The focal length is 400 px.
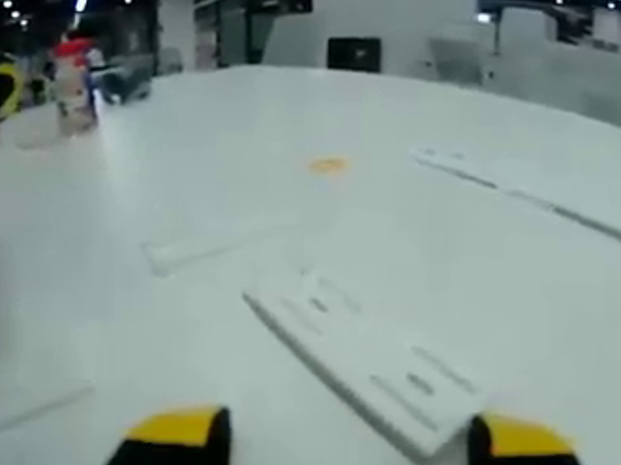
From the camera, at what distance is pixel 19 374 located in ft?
0.452

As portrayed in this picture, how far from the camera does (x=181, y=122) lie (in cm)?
54.1

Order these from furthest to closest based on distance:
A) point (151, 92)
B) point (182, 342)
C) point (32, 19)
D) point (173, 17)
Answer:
point (173, 17) > point (32, 19) > point (151, 92) > point (182, 342)

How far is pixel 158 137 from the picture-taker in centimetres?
47.3

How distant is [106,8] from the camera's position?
414.6 cm

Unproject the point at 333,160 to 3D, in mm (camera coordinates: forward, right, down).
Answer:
(352, 20, -65)

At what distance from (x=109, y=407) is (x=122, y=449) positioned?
5.7cm

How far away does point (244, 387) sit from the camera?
138 millimetres

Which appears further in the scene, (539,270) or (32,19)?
(32,19)

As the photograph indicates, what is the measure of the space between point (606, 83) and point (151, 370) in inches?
41.78

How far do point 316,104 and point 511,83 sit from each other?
695mm

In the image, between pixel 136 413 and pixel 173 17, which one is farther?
pixel 173 17

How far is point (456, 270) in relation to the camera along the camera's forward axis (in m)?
0.193

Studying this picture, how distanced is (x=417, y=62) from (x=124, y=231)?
106.53 inches

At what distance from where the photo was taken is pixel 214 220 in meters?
0.258

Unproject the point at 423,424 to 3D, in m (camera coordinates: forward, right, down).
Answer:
(0.117, 0.036, 0.064)

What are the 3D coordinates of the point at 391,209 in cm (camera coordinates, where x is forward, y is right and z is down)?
(25.8, 5.3, -1.5)

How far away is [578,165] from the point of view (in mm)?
338

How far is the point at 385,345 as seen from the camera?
151 mm

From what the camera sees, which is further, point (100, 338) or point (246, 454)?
point (100, 338)

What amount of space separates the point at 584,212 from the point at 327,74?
37.13 inches

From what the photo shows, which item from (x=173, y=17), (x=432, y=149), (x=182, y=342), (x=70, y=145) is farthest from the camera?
(x=173, y=17)

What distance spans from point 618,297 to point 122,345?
0.800 ft
